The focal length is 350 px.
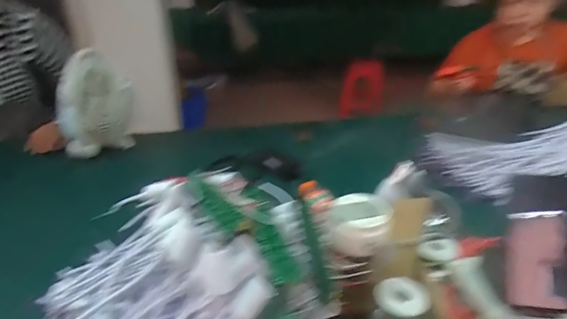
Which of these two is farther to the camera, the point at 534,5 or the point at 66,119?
the point at 534,5

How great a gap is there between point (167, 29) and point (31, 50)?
57.41 inches

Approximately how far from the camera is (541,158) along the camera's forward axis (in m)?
0.886

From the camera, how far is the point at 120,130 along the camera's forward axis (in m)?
0.999

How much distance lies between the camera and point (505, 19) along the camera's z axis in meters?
1.401

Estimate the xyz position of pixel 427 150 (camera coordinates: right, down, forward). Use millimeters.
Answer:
(402, -25, 984)

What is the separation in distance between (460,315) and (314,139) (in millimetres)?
653

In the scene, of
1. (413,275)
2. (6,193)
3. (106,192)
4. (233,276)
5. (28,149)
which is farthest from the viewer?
(106,192)

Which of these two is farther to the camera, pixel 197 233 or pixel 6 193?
pixel 6 193

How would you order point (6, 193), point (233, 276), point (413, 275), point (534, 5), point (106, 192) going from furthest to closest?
point (534, 5) → point (106, 192) → point (6, 193) → point (413, 275) → point (233, 276)

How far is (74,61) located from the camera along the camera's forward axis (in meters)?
0.863

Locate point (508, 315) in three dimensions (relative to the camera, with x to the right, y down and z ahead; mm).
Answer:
(290, 200, 453)

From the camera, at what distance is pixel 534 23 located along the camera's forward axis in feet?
4.474

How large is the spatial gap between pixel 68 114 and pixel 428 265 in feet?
2.907

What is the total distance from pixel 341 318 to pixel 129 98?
834mm

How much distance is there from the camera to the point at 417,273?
1.783 feet

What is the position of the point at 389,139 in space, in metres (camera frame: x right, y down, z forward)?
(0.335, -0.064, 1.117)

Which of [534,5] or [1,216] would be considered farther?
[534,5]

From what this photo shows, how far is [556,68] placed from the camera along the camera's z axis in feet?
4.566

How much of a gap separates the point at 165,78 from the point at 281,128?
65.97 inches

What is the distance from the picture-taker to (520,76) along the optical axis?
1.387m

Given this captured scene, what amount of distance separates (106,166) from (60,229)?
0.839ft

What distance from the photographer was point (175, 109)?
2656 mm
